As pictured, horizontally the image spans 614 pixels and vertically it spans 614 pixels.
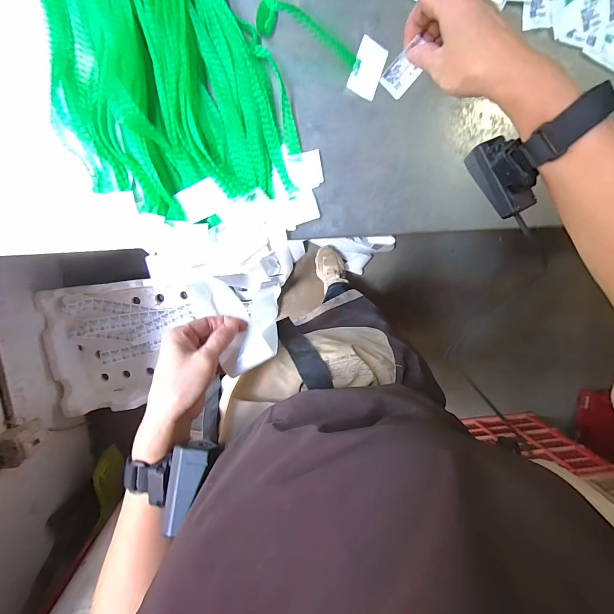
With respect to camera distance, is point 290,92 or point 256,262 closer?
point 290,92

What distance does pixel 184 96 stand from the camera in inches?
14.93

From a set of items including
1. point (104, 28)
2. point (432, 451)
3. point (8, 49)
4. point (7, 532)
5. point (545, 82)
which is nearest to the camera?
point (432, 451)

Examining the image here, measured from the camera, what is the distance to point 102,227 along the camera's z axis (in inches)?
42.75

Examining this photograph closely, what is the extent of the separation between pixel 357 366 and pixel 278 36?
0.414m

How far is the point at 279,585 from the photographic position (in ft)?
0.548

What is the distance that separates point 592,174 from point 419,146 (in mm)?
242

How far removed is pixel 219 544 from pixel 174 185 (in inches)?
14.74

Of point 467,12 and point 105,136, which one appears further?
point 105,136

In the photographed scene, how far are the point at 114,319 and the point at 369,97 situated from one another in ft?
3.774

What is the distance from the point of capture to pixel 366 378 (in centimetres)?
37.0

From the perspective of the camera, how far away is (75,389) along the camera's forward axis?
121.7 centimetres

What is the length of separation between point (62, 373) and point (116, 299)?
0.310 metres

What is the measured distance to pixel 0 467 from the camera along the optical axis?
0.913 metres

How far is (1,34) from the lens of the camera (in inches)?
27.44

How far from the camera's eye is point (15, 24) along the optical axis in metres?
0.710

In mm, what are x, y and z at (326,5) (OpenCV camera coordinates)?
(24, -370, 407)

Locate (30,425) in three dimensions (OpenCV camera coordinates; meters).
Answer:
(-0.862, 0.367, 1.031)

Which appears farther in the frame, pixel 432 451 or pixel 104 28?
pixel 104 28

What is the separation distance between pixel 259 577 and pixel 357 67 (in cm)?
50.4

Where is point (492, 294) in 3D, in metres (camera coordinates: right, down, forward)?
(0.748, -0.049, 1.333)

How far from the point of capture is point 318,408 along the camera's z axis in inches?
11.15

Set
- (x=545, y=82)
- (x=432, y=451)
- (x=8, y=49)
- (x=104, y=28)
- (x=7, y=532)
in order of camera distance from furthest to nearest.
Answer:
(x=7, y=532) → (x=8, y=49) → (x=104, y=28) → (x=545, y=82) → (x=432, y=451)
